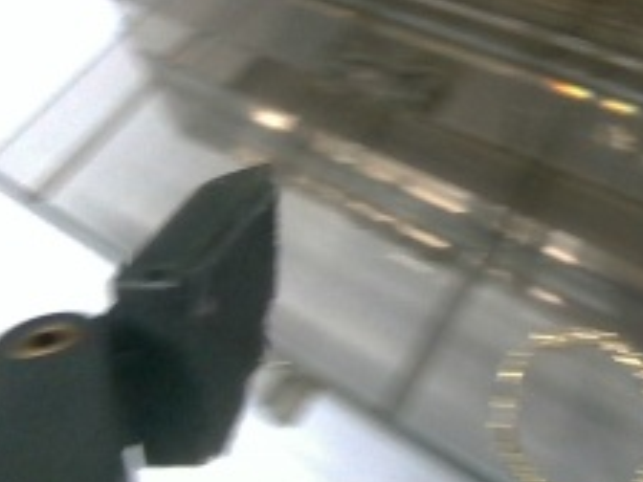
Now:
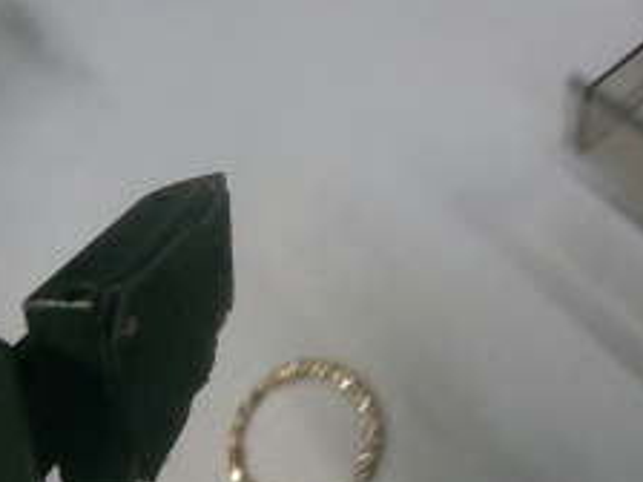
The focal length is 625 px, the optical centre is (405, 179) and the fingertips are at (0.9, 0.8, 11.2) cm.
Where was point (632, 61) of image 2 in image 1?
[24, 140]
